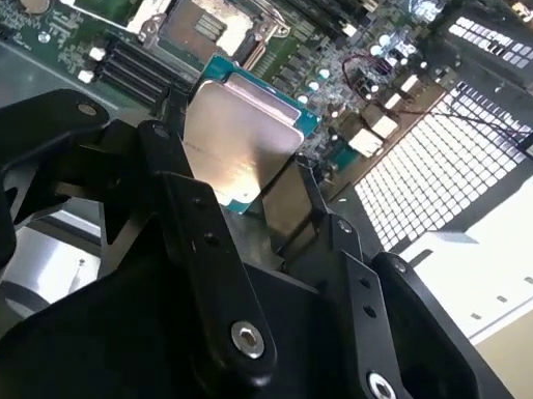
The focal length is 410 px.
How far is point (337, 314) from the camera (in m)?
0.082
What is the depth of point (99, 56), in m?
0.296
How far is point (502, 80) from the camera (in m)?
0.241
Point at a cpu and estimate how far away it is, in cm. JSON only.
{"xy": [235, 141], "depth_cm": 14.4}
